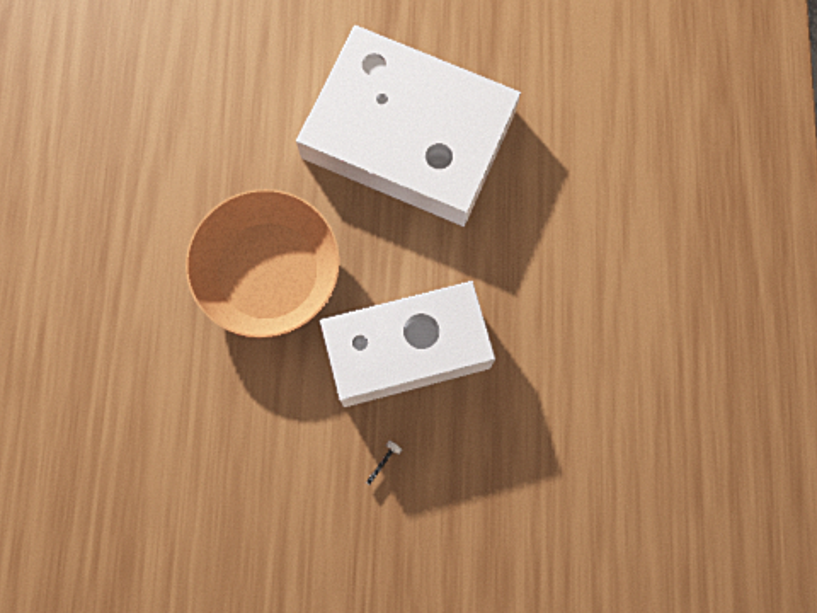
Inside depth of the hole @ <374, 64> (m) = 0.004
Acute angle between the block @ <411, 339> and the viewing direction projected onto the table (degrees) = 74
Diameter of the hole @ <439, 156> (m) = 0.017
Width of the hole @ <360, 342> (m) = 0.009
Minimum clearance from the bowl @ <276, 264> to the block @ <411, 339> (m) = 0.006
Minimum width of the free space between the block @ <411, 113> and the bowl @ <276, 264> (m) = 0.031
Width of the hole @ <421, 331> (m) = 0.021
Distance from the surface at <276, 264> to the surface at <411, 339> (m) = 0.096
